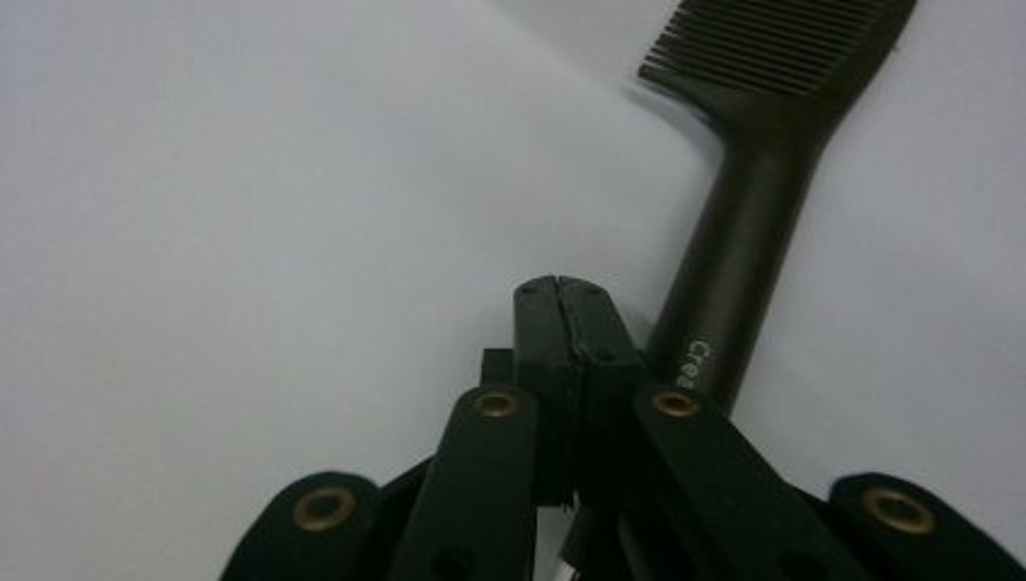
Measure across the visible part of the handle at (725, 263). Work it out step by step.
True size ≈ 1.8 cm
Edge pixels: (688, 251), (775, 281)
Size in pixels = √((775 − 688)² + (281 − 251)²) = 92 px
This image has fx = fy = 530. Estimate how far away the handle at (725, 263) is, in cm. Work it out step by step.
Depth = focal length × true size / size in pixels = 530 × 1.8 / 92 = 10.4 cm
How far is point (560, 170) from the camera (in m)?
0.126
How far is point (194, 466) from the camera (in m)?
0.112
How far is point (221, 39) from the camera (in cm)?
14.1
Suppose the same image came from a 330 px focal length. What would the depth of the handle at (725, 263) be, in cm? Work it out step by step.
Depth = focal length × true size / size in pixels = 330 × 1.8 / 92 = 6.5 cm
